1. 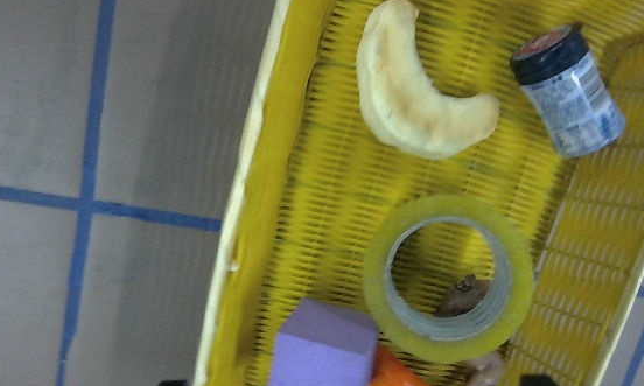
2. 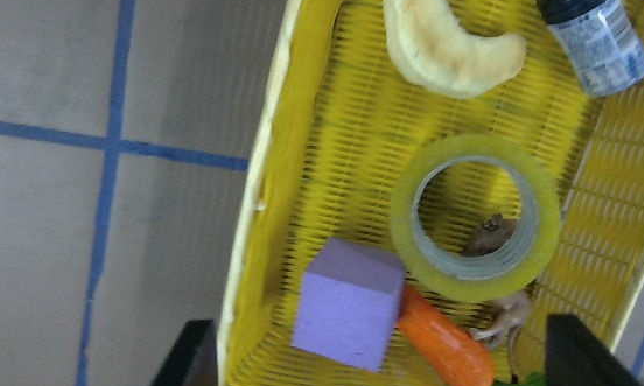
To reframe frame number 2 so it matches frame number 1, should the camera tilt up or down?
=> Up.
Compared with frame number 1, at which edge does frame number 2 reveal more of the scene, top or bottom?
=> Bottom.
